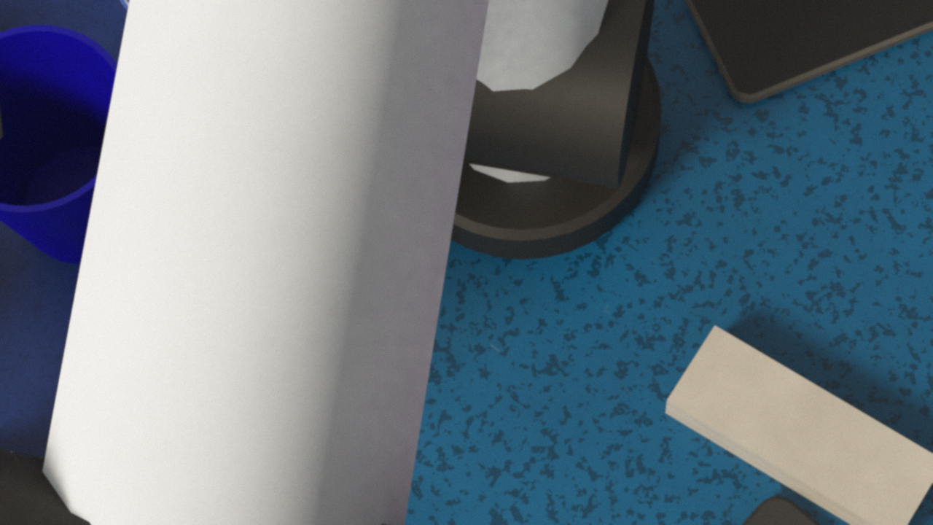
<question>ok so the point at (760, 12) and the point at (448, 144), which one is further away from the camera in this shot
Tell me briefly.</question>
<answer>Looks like the point at (760, 12).</answer>
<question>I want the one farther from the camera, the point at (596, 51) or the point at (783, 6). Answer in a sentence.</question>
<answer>The point at (783, 6), it's more distant.</answer>
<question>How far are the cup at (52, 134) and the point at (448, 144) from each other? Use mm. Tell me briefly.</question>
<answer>Just about 638 mm.</answer>
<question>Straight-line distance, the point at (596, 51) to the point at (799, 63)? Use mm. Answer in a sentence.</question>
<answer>I'd say 173 mm.</answer>
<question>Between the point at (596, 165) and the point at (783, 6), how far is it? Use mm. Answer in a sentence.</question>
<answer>My estimate is 177 mm.</answer>
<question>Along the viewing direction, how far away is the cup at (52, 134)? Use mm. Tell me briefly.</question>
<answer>Roughly 1067 mm from the viewpoint.</answer>
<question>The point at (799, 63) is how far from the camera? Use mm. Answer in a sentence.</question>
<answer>It's about 1074 mm away.</answer>
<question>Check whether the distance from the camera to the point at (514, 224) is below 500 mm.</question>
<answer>no</answer>
